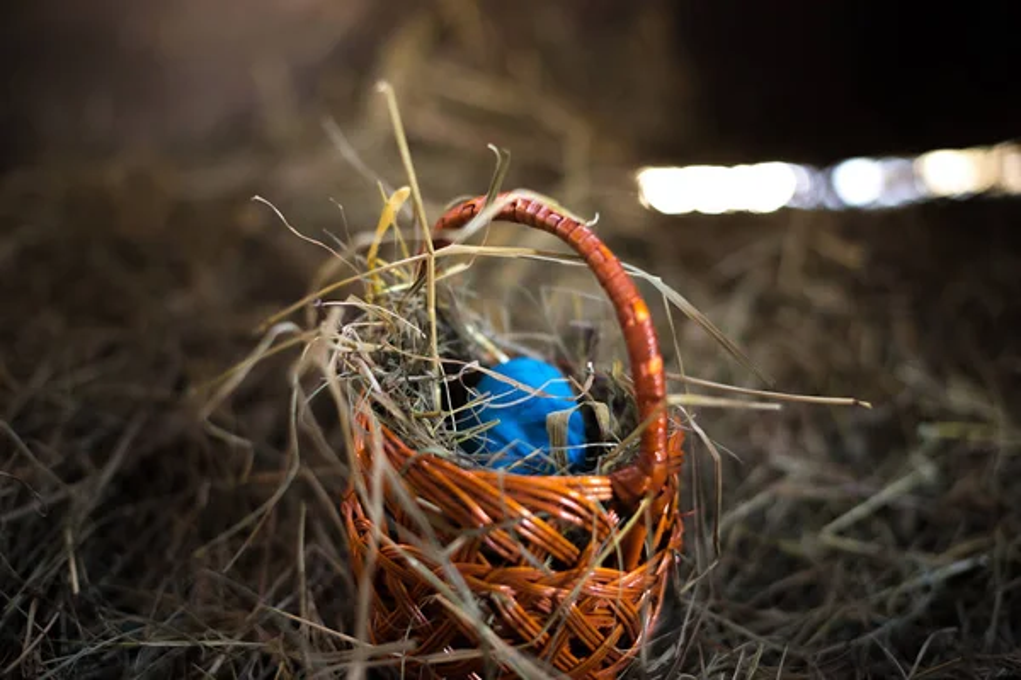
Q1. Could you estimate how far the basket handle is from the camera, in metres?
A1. Approx. 0.398 metres

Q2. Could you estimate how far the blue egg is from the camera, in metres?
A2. Approx. 0.452 metres

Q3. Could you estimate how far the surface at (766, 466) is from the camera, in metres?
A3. Approx. 0.622 metres

